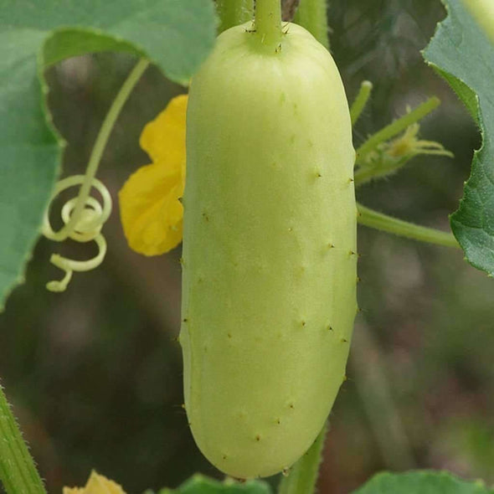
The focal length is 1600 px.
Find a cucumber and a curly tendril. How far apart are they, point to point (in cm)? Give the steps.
Cucumber: pixel (266, 251), depth ~ 36.5 cm
Curly tendril: pixel (84, 204), depth ~ 41.1 cm
Difference in the image plane ~ 4.8 cm
Depth difference = 41.1 - 36.5 = 4.6 cm
Straight-line distance = sqrt(difference in the image plane**2 + depth difference**2) = sqrt(4.8**2 + 4.6**2) = 6.6 cm
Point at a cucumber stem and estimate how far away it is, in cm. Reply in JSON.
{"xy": [404, 228], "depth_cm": 45.3}
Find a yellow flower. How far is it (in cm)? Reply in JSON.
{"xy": [157, 185], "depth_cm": 45.1}
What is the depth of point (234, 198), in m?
0.362
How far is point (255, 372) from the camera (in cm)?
37.5
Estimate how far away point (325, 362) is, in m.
0.381
